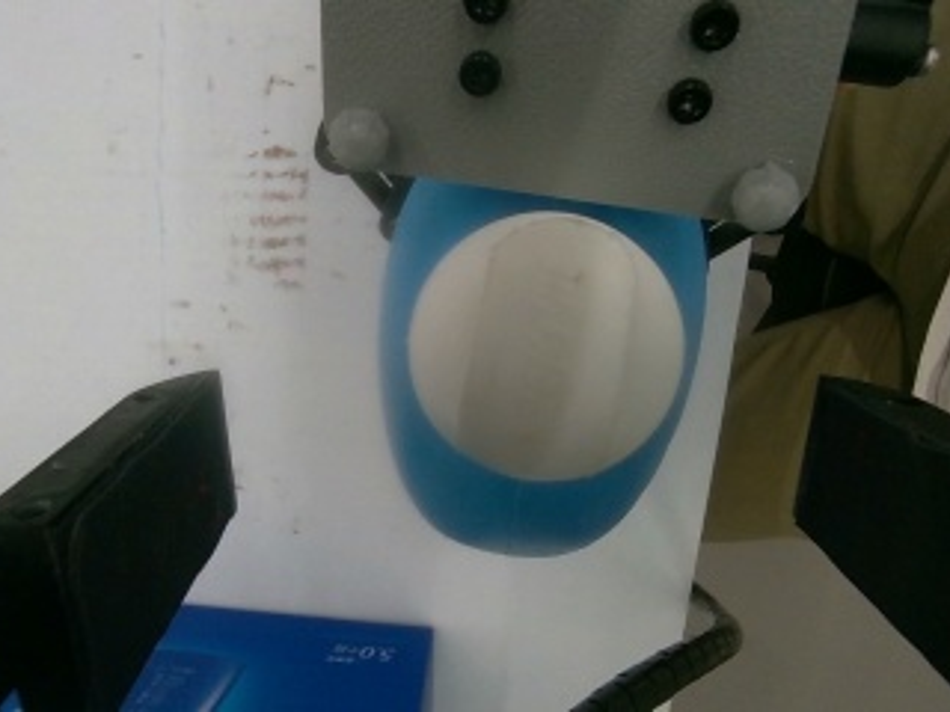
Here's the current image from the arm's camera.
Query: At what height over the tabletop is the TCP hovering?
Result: 0.221 m.
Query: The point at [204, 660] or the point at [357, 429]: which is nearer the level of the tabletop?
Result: The point at [357, 429].
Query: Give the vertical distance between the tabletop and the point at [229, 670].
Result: 0.052 m.
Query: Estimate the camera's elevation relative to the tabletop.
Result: 0.331 m.
